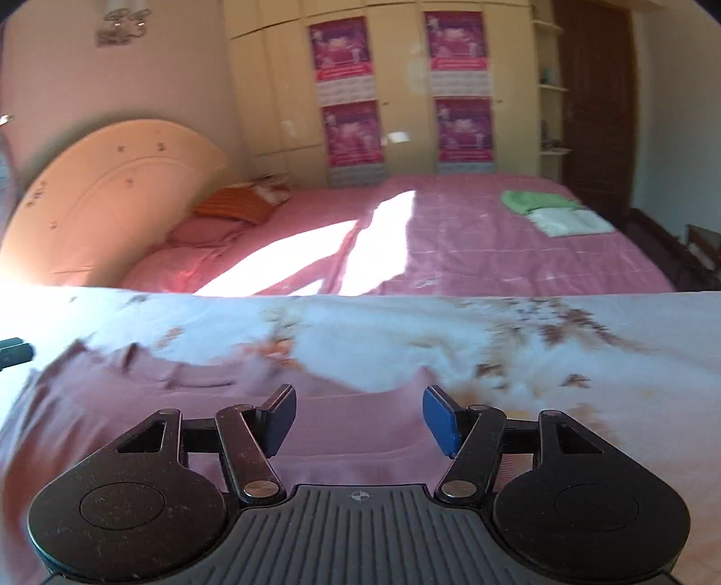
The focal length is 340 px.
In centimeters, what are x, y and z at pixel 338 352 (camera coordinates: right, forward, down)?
(-1.8, 26.8, 3.3)

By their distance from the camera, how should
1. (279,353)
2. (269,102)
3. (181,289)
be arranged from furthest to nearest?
1. (269,102)
2. (181,289)
3. (279,353)

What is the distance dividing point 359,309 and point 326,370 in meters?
0.075

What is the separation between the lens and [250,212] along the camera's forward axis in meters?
1.503

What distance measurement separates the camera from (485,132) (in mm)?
1872

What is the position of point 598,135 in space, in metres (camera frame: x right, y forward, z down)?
(1.956, 1.973, -1.453)

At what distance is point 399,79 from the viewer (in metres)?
1.756

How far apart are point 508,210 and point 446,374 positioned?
1079 millimetres

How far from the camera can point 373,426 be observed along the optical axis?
0.202 m

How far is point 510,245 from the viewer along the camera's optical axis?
2.906ft

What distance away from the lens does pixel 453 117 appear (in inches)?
72.92

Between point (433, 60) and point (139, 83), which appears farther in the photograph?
point (433, 60)

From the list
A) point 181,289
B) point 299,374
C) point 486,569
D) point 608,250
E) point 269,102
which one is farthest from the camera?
point 269,102

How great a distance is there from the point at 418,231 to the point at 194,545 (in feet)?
3.417

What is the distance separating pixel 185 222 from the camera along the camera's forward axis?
4.850 feet

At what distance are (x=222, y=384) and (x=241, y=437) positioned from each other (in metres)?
0.197

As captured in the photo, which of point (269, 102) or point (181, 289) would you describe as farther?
point (269, 102)

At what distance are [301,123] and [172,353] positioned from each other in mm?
2178

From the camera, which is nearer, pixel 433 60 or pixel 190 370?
pixel 190 370

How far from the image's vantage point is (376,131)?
6.546 feet

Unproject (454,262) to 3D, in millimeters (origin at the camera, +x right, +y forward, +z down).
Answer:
(242, 849, -128)

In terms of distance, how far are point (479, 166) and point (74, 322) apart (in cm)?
227.3

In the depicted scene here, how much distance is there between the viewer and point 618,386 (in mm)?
189
